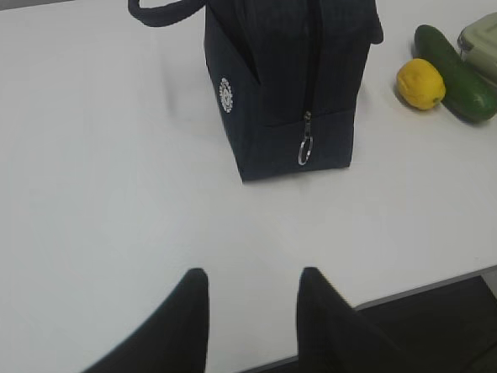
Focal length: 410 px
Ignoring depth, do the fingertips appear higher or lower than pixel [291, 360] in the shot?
higher
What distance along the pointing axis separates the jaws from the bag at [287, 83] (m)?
approx. 0.24 m
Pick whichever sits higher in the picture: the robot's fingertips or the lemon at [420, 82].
the lemon at [420, 82]
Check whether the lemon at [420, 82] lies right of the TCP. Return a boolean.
true
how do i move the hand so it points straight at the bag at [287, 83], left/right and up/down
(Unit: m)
0.03 m right, then 0.04 m up
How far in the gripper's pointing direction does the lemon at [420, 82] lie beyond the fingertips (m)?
approx. 0.39 m
